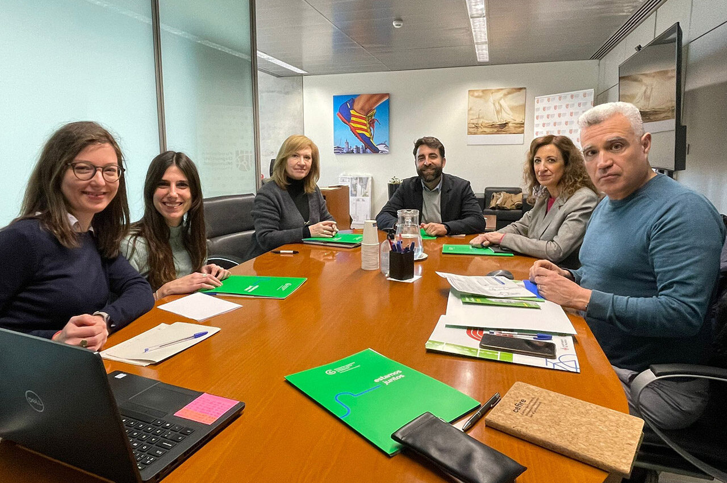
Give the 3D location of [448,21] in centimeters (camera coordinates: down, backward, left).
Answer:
(-230, -479, -89)

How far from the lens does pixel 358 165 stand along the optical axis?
26.1 feet

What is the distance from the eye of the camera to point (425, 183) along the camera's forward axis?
3.17 meters

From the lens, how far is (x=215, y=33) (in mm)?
3871

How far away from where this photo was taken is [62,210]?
136 cm

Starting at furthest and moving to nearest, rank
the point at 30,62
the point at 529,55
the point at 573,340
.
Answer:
the point at 529,55
the point at 30,62
the point at 573,340

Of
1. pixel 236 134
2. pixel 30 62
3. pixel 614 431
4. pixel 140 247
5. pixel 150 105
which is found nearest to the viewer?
pixel 614 431

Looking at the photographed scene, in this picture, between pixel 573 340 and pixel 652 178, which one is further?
pixel 652 178

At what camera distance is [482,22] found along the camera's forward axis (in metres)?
4.82

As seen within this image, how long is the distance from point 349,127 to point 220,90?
4056 mm

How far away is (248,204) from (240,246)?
0.95 feet

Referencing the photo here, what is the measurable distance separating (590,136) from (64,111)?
2710 millimetres

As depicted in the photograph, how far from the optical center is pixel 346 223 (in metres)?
6.89

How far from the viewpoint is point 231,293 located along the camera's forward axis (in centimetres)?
157

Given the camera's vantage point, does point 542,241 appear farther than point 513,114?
No

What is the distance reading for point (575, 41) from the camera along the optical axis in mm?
5707

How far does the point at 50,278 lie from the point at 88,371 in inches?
37.2

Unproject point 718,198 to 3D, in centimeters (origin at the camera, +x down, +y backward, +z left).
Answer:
(-30, -318, -246)

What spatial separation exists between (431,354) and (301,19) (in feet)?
14.9

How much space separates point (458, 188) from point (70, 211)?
232 cm

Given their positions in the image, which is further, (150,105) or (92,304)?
(150,105)

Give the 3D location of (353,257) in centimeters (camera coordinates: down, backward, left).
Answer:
(8, -215, 5)

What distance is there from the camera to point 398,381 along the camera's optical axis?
0.93m
